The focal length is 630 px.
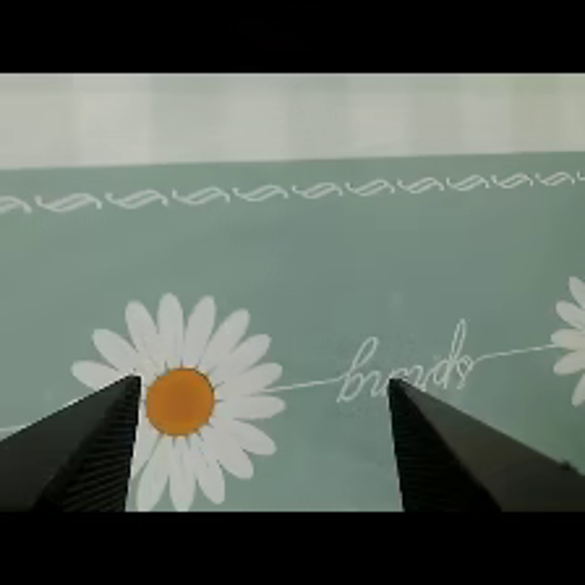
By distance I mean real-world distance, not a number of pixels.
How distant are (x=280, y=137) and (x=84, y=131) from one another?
108 millimetres

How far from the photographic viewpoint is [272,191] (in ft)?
1.177

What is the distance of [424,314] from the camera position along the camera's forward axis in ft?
1.286

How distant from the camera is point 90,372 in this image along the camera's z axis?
0.325 metres

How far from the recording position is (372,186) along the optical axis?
1.245ft

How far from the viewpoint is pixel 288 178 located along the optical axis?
14.24 inches

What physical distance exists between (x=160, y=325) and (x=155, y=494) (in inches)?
3.59

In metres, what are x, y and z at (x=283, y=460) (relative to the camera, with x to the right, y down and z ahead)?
(0.006, 0.091, 0.361)

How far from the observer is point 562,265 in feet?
1.402

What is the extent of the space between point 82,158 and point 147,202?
0.040m

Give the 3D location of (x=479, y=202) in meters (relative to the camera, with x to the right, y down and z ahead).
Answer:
(0.133, -0.065, 0.404)

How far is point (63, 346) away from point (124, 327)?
31mm

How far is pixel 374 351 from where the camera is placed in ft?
1.248

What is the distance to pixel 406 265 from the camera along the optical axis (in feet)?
1.271

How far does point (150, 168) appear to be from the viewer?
336 millimetres

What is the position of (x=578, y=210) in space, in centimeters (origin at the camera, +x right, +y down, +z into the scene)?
(21.0, -6.4, 43.1)

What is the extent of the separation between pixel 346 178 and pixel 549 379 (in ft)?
0.650

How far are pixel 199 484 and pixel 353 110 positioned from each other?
0.768ft
